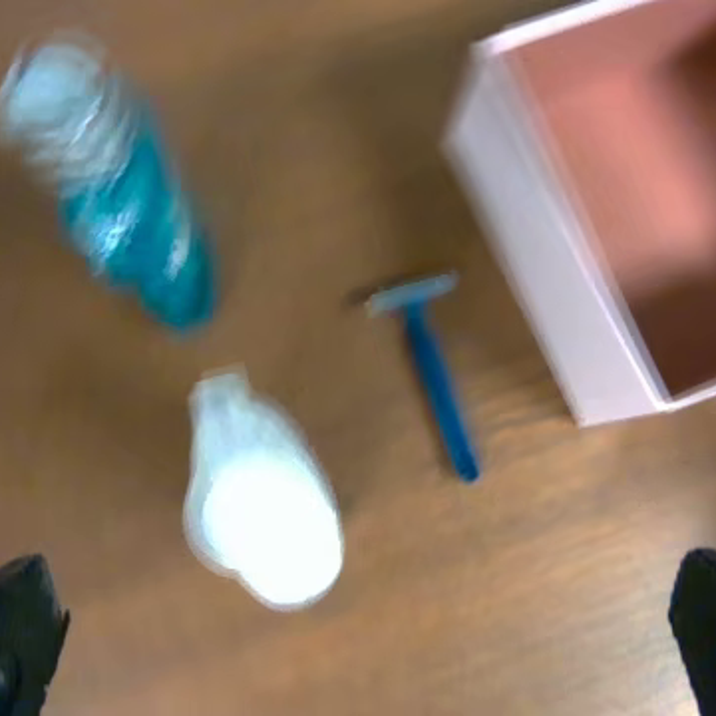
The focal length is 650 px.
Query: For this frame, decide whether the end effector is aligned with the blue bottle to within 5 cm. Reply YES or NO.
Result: NO
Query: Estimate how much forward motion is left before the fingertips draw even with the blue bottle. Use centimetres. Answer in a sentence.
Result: In the pointing direction, the distance still to close between the jaws and the blue bottle is 14.3 cm.
